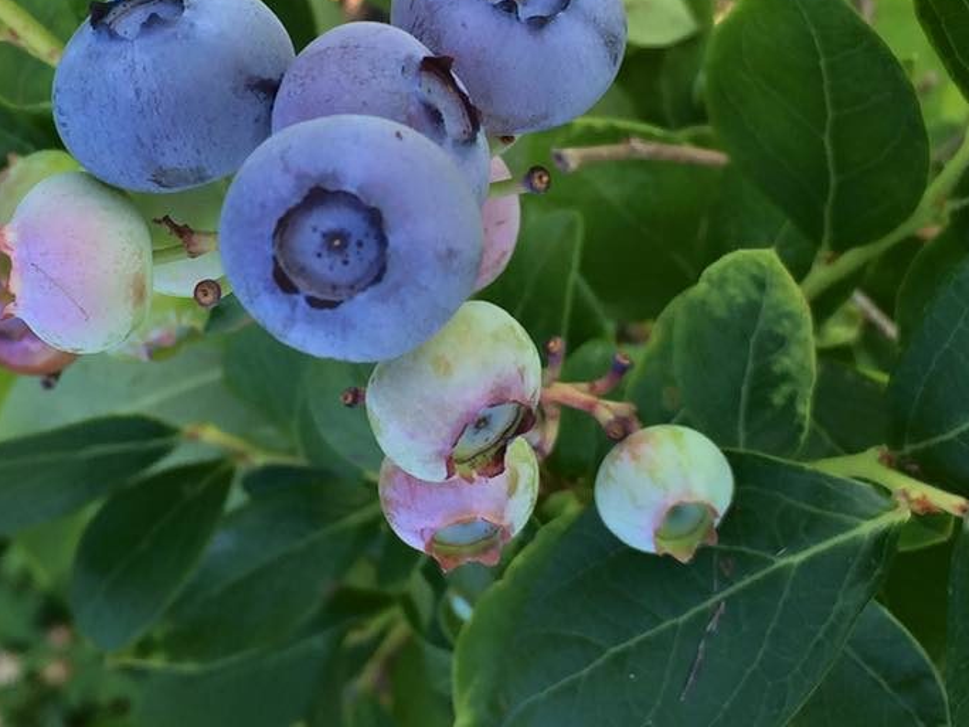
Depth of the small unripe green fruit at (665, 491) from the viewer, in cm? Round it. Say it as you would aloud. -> Thirteen centimetres
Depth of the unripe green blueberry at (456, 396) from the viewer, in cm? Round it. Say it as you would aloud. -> Eleven centimetres
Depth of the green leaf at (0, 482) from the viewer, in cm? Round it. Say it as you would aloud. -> Eighteen centimetres
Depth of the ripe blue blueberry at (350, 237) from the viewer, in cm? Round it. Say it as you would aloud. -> Ten centimetres
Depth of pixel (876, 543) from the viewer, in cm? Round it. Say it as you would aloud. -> Thirteen centimetres
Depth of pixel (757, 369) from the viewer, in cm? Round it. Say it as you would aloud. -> Fourteen centimetres
